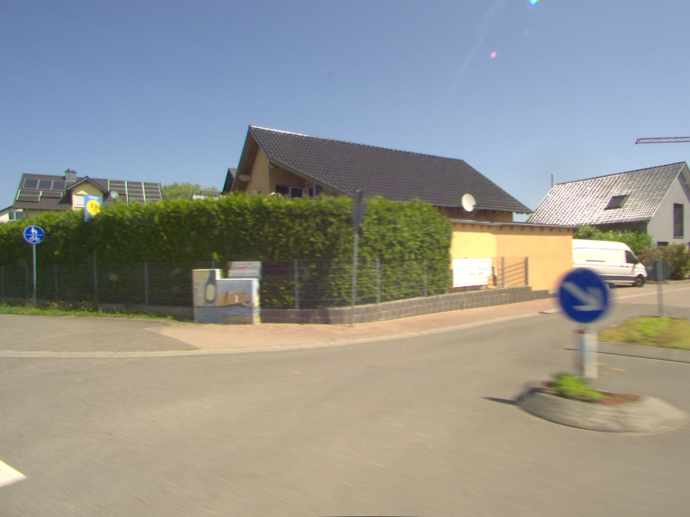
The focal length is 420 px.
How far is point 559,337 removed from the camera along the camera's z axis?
30.2 feet

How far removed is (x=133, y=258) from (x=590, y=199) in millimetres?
35899

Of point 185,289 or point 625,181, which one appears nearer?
point 185,289

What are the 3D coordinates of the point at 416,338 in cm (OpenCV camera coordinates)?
(162, 174, 948)

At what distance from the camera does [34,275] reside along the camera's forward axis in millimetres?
16934

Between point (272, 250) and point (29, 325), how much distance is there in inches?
257

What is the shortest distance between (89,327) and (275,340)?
205 inches

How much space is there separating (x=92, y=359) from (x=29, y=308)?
32.4 feet

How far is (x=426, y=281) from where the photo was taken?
45.4 feet

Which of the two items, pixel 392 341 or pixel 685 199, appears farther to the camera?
pixel 685 199

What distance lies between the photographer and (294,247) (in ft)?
37.0

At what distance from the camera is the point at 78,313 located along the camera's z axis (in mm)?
13479

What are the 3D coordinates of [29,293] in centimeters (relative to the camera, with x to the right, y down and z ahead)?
(-1229, 132, 1729)

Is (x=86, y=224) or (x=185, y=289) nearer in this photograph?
(x=185, y=289)

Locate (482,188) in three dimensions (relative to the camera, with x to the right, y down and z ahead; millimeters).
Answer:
(8492, -4159, 25723)

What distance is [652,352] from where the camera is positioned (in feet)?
22.4

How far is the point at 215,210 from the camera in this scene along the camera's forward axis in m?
11.9

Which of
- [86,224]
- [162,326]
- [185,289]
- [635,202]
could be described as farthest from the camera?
[635,202]

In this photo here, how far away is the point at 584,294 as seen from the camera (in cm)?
437

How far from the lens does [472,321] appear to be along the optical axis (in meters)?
12.5

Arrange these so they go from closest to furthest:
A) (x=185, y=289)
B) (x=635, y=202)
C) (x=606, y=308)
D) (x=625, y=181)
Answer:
(x=606, y=308) < (x=185, y=289) < (x=635, y=202) < (x=625, y=181)

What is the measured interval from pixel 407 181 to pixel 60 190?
130ft

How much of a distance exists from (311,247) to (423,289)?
4.58 m
